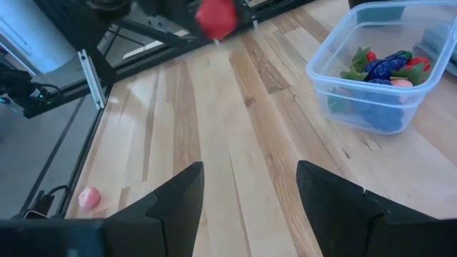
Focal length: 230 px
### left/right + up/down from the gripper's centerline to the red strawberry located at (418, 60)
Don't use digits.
right by twenty-four centimetres, up by three centimetres

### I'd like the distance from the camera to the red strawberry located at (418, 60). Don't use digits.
thirty centimetres

